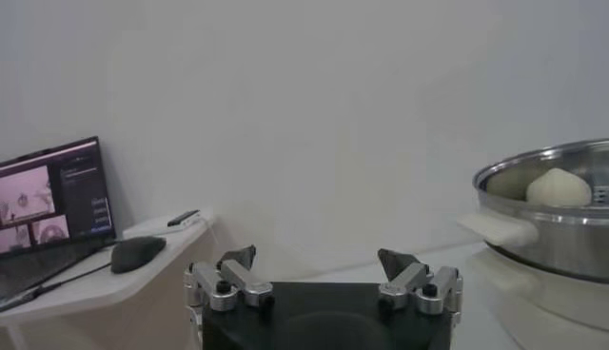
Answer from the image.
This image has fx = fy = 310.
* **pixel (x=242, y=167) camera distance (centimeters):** 74
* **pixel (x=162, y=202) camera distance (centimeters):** 78
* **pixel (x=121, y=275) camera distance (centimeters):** 49
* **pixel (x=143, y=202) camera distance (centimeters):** 78
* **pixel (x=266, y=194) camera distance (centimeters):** 74
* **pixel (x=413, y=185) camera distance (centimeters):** 69
